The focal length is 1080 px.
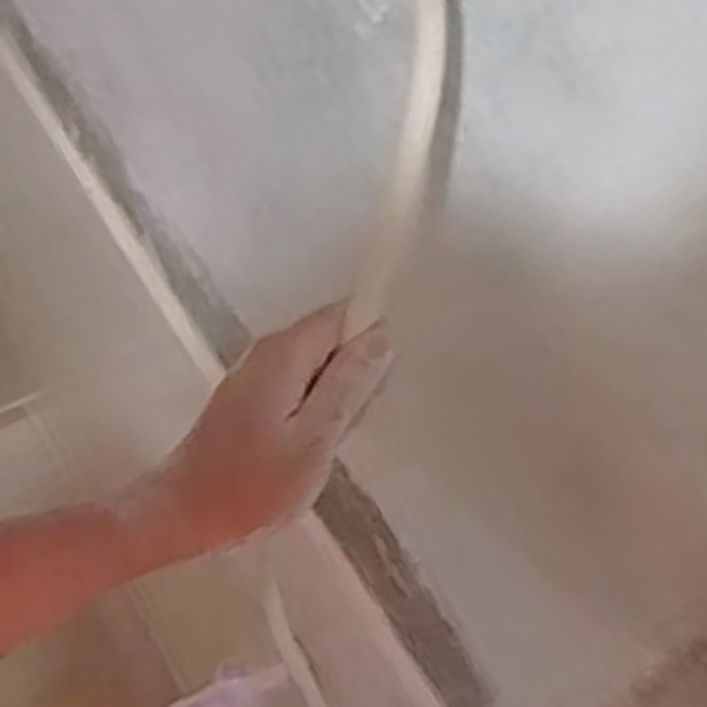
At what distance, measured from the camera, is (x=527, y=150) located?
442 mm

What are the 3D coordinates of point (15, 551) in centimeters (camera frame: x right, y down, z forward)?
(-14.4, 8.4, 44.7)

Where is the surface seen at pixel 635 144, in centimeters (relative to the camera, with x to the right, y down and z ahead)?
(9.7, -7.3, 39.2)

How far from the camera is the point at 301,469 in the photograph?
46.5 cm

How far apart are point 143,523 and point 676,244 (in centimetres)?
23.9

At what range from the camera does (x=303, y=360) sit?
1.562 feet

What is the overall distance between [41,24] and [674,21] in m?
0.729

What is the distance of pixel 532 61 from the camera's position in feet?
1.348

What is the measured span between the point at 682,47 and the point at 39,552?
313 millimetres

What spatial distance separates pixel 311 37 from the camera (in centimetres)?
54.1

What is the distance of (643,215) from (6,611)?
0.302 m

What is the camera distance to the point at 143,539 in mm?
456

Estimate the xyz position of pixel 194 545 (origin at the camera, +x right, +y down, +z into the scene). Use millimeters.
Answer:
(-70, 83, 462)

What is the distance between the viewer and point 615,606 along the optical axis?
1.978ft

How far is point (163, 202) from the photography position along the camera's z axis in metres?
0.857

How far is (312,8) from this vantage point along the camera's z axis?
0.524 meters
